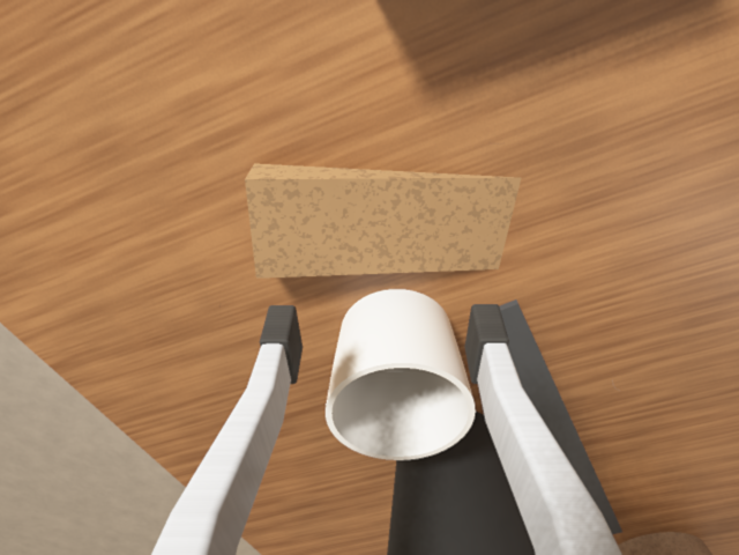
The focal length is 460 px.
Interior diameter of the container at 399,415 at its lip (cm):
5.4
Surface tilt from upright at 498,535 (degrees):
7
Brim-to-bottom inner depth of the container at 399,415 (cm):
4.6
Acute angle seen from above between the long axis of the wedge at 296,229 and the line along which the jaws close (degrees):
4
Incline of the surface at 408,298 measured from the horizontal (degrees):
85
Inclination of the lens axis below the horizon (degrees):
55
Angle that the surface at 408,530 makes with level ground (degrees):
83
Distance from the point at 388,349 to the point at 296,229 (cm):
5.8
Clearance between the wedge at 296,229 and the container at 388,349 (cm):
1.3
